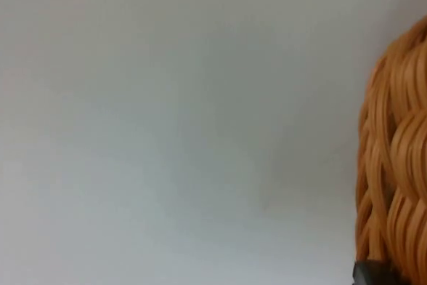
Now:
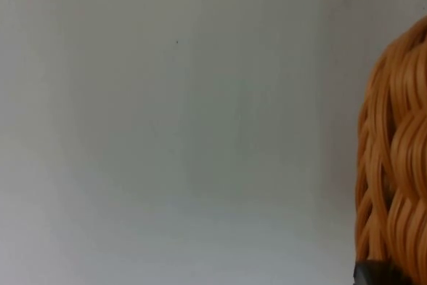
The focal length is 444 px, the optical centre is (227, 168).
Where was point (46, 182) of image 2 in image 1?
out of view
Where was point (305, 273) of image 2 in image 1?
out of view
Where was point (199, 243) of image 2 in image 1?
out of view
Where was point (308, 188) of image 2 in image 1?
out of view
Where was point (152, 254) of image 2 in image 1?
out of view
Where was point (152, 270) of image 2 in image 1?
out of view
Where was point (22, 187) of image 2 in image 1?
out of view
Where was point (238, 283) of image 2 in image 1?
out of view
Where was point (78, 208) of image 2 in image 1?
out of view
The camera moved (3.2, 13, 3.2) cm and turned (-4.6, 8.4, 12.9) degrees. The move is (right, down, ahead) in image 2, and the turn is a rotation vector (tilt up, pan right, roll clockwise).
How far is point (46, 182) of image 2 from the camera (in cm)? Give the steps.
In image 1: out of view, so can't triangulate
Depth by eye ≈ 24.0 cm
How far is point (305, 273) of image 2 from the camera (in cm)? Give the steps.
In image 1: out of view, so can't triangulate
Depth by eye ≈ 29.7 cm
